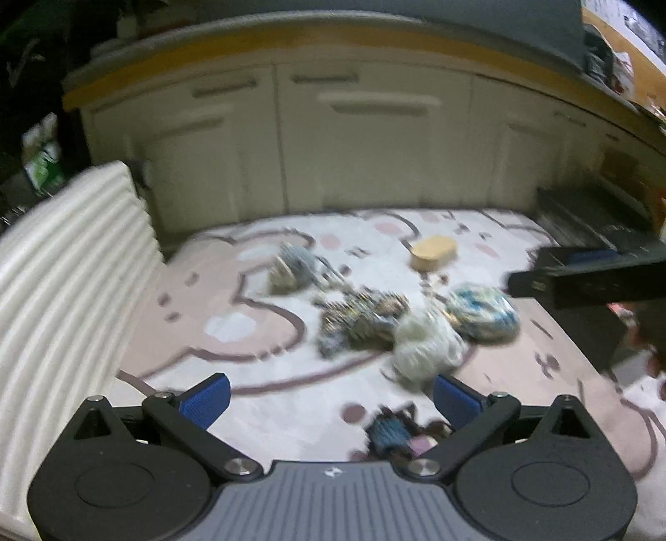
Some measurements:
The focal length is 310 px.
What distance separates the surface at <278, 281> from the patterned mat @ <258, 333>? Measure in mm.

76 millimeters

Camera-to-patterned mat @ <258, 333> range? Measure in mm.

327 millimeters

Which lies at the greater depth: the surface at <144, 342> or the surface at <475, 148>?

the surface at <475, 148>

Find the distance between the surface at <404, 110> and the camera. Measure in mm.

447 millimeters

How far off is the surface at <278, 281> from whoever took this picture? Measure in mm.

374 millimeters

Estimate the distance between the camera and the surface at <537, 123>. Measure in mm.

455 millimeters

